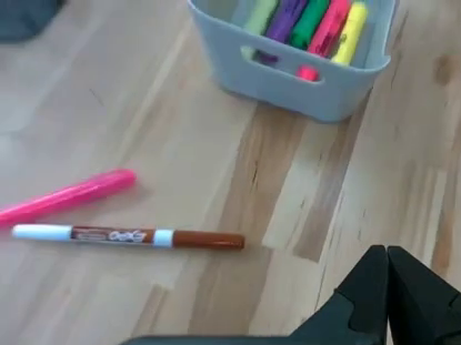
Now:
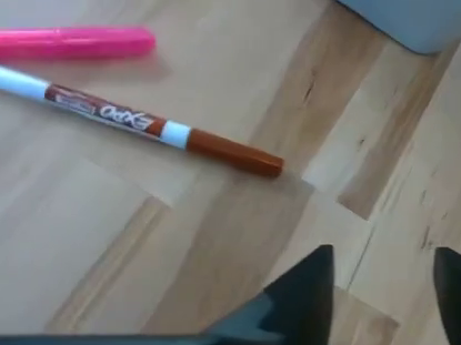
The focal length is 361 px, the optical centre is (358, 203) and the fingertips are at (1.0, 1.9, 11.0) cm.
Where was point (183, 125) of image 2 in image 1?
[168, 230]
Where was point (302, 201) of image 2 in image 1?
[266, 261]
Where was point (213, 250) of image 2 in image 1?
[208, 313]
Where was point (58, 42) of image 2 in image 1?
[72, 196]
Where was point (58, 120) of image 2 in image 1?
[81, 250]
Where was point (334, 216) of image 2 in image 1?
[293, 266]
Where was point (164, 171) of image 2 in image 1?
[161, 266]
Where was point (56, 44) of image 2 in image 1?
[71, 197]
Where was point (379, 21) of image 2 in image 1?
[298, 107]
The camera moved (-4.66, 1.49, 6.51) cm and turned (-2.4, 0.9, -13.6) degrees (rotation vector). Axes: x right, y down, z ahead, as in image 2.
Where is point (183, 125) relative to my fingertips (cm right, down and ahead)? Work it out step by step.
In image 1: (168, 230)
Lens distortion: small
Corrected for the turn = (168, 230) rotated by (2.4, -0.9, 13.6) degrees = (161, 169)
Disparity in y = 169 - 125 = 44 px
Pixels from centre = 169 - 203 = -34 px
Depth = (focal length * move down - pixels from centre * move ahead) / disparity = (361 * 1.49 - (-34) * 6.51) / 44 = (537.89 - (-221.34)) / 44 = 759.23 / 44 = 17.3 cm
Right of the camera = (x - centre x) * depth / focal length = (183 - 358) * 17.3 / 361 = -8.4 cm
Down from the camera = (y - centre y) * depth / focal length = (125 - 203) * 17.3 / 361 = -3.7 cm
Offset = (right, down, depth) - fingertips = (-8.4, -3.7, 17.3) - (1.0, 1.9, 11.0) = (-9.4, -5.6, 6.3) cm
Would closing now pinch that exact spot? no
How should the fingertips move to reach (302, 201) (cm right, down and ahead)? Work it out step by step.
In image 1: (266, 261)
Lens distortion: small
Corrected for the turn = (266, 261) rotated by (2.4, -0.9, 13.6) degrees = (251, 222)
Disparity in x = 251 - 302 = -51 px
Pixels from centre = 251 - 358 = -107 px
Depth = (focal length * move right - pixels from centre * move ahead) / disparity = (361 * (-4.66) - (-107) * 6.51) / (-51) = (-1682.26 - (-696.57)) / (-51) = -985.69 / (-51) = 19.3 cm
Right of the camera = (x - centre x) * depth / focal length = (302 - 358) * 19.3 / 361 = -3.0 cm
Down from the camera = (y - centre y) * depth / focal length = (201 - 203) * 19.3 / 361 = -0.1 cm
Offset = (right, down, depth) - fingertips = (-3.0, -0.1, 19.3) - (1.0, 1.9, 11.0) = (-4.0, -2.0, 8.3) cm
Would closing now pinch that exact spot? no
